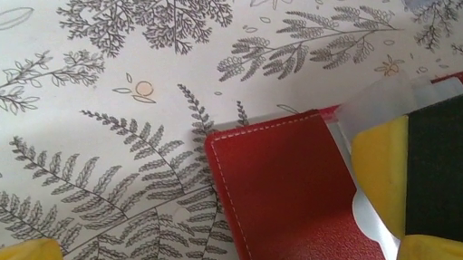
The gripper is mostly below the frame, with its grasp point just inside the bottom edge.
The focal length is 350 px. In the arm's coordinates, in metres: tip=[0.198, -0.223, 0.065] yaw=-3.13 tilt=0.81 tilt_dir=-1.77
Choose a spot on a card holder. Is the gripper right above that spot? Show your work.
Card holder: pixel (299, 215)
Where the gripper would land: (207, 251)
Offset right in the picture ≈ 0.036 m
Offset up in the picture ≈ 0.014 m
Picture right, in the arm's axes = (cos(yaw), sin(yaw)) = (cos(-3.13), sin(-3.13)) = (-1.000, -0.012)
Picture up, in the arm's axes = (-sin(yaw), cos(yaw)) = (0.012, -1.000)
Move = offset right × picture right + offset up × picture up = 0.036 × (-1.000, -0.012) + 0.014 × (0.012, -1.000) = (-0.036, -0.014) m
Goal = tip + move = (0.198, -0.223) + (-0.036, -0.014) = (0.162, -0.237) m
Length of the move = √((-0.036)² + (-0.014)²) = 0.039 m
Lined up (within 0.02 m)? 0.039 ≥ 0.02, so no
